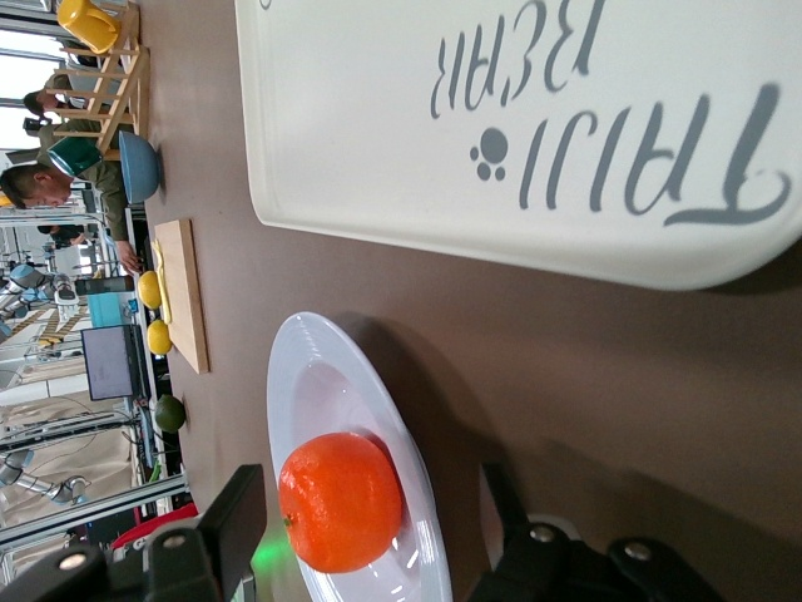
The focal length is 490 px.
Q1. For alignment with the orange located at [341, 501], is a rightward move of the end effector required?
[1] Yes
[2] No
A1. 2

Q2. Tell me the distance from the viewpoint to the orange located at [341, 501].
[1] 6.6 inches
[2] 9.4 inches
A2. 2

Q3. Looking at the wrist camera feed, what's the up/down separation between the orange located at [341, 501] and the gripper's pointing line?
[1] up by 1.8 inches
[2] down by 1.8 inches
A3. 2

